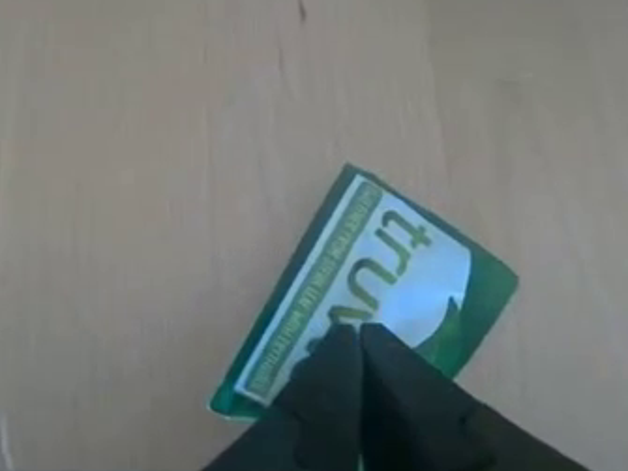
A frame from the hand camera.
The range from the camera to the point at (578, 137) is 13 centimetres.
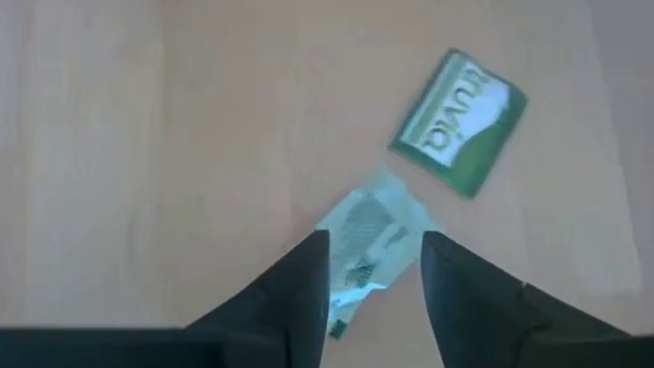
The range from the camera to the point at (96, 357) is 3 centimetres.
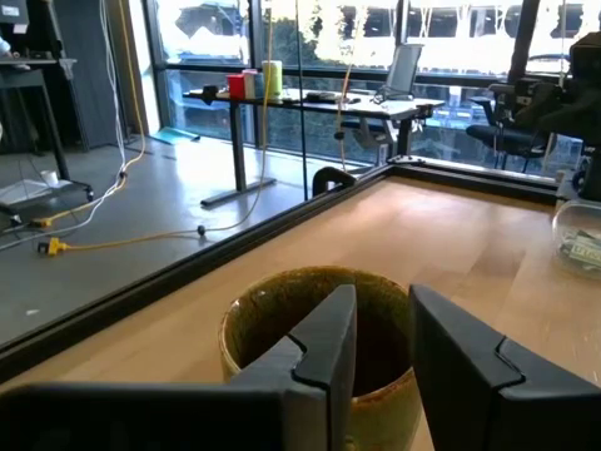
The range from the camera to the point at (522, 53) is 107 centimetres.
